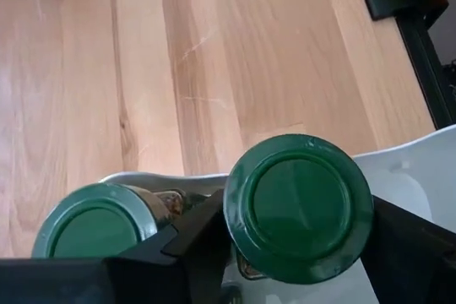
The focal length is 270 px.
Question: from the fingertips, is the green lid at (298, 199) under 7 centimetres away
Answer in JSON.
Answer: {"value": true}

